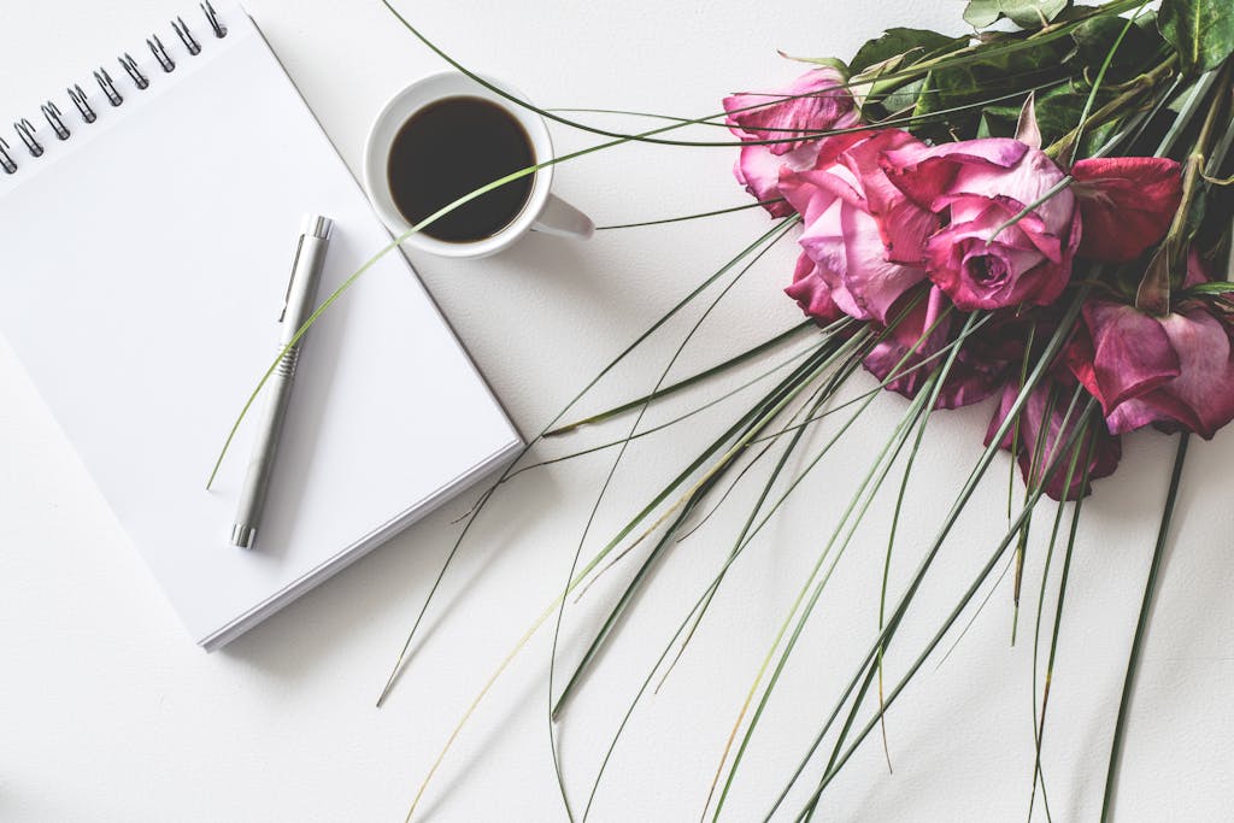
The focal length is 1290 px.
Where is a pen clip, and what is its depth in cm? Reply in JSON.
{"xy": [292, 277], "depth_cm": 54.9}
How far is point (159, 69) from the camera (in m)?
0.555
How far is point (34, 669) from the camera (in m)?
0.582
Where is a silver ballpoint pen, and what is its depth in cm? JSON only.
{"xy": [281, 375], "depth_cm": 54.9}
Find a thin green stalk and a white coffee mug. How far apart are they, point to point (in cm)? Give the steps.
Thin green stalk: at (544, 431), depth ≈ 56.2 cm
White coffee mug: at (536, 200), depth ≈ 50.6 cm
Gap across the image ≈ 9.2 cm
Depth gap = 56.2 - 50.6 = 5.6 cm
Straight-line distance = √(gap across the image² + depth gap²) = √(9.2² + 5.6²) = 10.8 cm
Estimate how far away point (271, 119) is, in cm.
55.4
